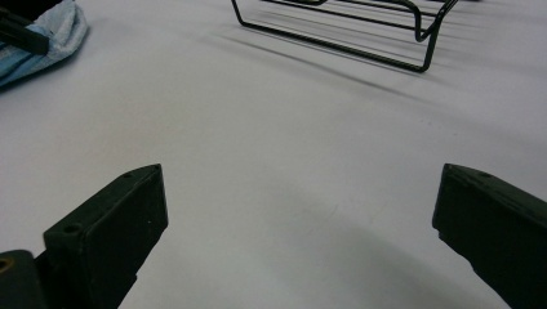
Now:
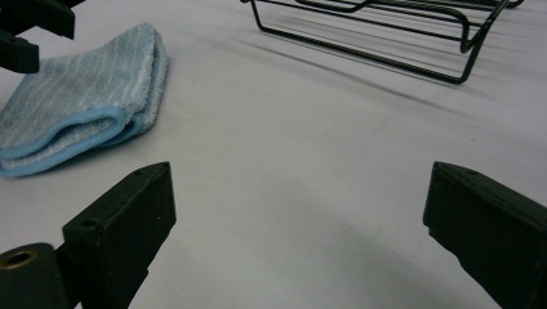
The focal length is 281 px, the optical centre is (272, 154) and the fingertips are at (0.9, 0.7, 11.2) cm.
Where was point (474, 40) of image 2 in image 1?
[429, 29]
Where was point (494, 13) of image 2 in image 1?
[447, 4]
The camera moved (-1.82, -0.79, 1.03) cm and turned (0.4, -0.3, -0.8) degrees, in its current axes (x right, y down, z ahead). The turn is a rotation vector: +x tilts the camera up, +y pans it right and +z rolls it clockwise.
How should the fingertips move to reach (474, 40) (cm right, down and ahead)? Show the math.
Match in image 1: (429, 29)
Lens distortion: small
Corrected for the turn = (429, 29) rotated by (-0.4, 0.3, 0.8) degrees = (432, 33)
Parallax in x = 432 - 474 = -42 px
Pixels from centre = 432 - 272 = 160 px
Depth = (focal length * move right - pixels from centre * move ahead) / parallax = (281 * (-1.82) - 160 * 1.03) / (-42) = (-511.42 - 164.8) / (-42) = -676.22 / (-42) = 16.1 cm
Right of the camera = (x - centre x) * depth / focal length = (474 - 272) * 16.1 / 281 = 11.6 cm
Down from the camera = (y - centre y) * depth / focal length = (40 - 154) * 16.1 / 281 = -6.5 cm
From the fingertips = (right, down, depth) - fingertips = (11.6, -6.5, 16.1) - (0.9, 0.7, 11.2) = (10.7, -7.2, 4.9) cm
Would the fingertips close on that exact spot? no
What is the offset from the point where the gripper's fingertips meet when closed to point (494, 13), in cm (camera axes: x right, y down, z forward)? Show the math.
Match in image 1: (447, 4)
Lens distortion: small
Corrected for the turn = (447, 4) rotated by (-0.4, 0.3, 0.8) degrees = (450, 8)
Parallax in x = 450 - 494 = -44 px
Pixels from centre = 450 - 272 = 178 px
Depth = (focal length * move right - pixels from centre * move ahead) / parallax = (281 * (-1.82) - 178 * 1.03) / (-44) = (-511.42 - 183.34) / (-44) = -694.76 / (-44) = 15.8 cm
Right of the camera = (x - centre x) * depth / focal length = (494 - 272) * 15.8 / 281 = 12.5 cm
Down from the camera = (y - centre y) * depth / focal length = (13 - 154) * 15.8 / 281 = -7.9 cm
From the fingertips = (right, down, depth) - fingertips = (12.5, -7.9, 15.8) - (0.9, 0.7, 11.2) = (11.6, -8.6, 4.6) cm
Would the fingertips close on that exact spot? no
